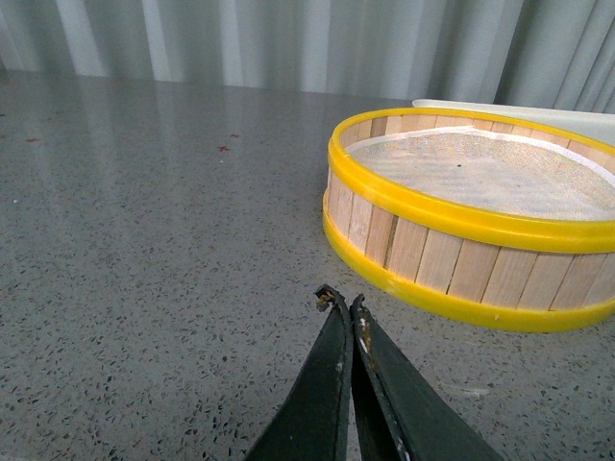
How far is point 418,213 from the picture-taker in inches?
7.71

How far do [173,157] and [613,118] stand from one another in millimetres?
713

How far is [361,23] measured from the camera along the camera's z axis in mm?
682

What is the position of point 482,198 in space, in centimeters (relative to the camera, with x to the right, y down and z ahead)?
(13.2, -2.8, 28.6)

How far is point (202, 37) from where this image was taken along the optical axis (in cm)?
69.8

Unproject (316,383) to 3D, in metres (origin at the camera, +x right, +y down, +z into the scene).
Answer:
(0.002, 0.027, 0.070)

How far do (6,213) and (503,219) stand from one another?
338 millimetres

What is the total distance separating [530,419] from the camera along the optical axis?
6.45 inches

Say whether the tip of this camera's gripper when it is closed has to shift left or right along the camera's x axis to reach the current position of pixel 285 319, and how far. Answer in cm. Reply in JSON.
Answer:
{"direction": "left", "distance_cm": 2.0}

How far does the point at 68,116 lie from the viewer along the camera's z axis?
51.0 cm

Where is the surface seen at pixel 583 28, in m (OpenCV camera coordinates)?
(0.455, -0.342, 0.626)

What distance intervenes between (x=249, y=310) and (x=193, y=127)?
361mm

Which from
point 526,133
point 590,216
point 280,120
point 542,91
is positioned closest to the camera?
point 590,216

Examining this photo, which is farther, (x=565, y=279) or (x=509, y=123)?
(x=509, y=123)

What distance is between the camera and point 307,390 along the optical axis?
0.224 feet

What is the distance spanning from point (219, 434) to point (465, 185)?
0.829 feet

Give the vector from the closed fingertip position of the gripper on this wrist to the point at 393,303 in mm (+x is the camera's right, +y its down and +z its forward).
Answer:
(42, 18, 123)

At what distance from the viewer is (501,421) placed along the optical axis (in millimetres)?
163

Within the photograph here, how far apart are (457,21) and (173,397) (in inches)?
29.07

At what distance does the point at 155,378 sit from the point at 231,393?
36mm

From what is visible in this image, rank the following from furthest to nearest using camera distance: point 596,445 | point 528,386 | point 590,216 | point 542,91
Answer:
point 542,91
point 590,216
point 528,386
point 596,445

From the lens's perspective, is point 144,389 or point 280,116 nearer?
point 144,389

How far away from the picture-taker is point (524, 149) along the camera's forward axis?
13.58 inches

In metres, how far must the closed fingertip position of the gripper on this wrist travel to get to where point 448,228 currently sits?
0.110

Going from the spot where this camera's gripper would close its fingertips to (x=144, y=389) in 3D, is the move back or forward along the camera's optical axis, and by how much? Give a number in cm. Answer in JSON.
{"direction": "forward", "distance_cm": 6.5}

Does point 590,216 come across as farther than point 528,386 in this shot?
Yes

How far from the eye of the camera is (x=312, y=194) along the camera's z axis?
344 millimetres
